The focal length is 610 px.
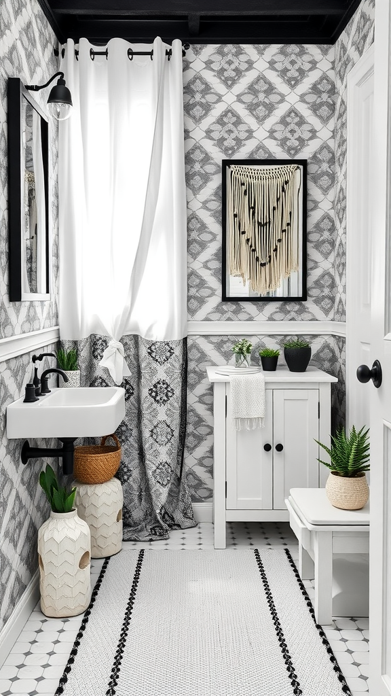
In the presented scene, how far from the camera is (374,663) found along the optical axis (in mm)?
1682

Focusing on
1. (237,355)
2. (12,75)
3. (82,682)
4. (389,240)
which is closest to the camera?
(389,240)

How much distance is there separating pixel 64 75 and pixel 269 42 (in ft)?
3.81

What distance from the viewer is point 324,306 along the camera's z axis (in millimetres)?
3551

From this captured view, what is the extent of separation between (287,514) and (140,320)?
4.26ft

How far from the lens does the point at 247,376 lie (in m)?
3.09

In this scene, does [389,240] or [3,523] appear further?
[3,523]

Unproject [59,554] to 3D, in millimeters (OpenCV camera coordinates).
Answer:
(-537, 813, 2420)

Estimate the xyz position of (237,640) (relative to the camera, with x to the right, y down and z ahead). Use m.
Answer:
(0.15, 1.07, 2.25)

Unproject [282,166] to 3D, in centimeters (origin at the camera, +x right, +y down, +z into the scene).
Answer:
(50, -103, 348)

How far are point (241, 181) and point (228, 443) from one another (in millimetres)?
1479

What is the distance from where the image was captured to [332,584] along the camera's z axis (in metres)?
2.40

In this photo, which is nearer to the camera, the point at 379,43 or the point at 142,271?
the point at 379,43

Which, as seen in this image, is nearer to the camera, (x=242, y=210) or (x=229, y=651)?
(x=229, y=651)

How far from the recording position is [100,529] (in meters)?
2.99

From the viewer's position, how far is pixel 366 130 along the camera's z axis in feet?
9.93

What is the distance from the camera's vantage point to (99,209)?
3346mm

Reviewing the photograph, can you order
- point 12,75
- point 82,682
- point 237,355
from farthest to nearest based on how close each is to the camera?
point 237,355
point 12,75
point 82,682

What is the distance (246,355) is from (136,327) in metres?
0.62

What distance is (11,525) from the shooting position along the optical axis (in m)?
2.32

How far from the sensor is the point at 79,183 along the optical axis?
334cm

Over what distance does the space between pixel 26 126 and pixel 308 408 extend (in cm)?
187

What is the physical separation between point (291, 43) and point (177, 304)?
1.61 meters
